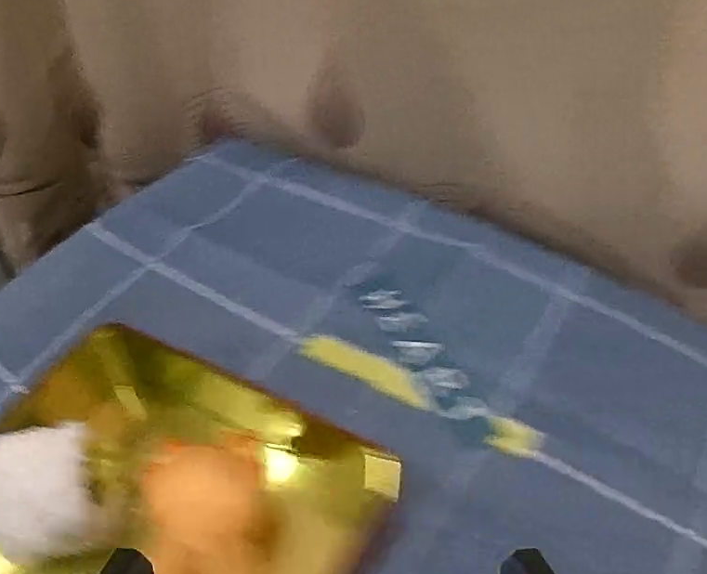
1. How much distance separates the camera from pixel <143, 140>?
20.8 inches
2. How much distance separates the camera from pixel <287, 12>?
15.7 inches
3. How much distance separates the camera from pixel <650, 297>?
14.2 inches
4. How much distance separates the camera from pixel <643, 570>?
8.7 inches
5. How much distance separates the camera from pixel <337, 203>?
17.1 inches
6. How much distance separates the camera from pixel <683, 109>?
11.3 inches
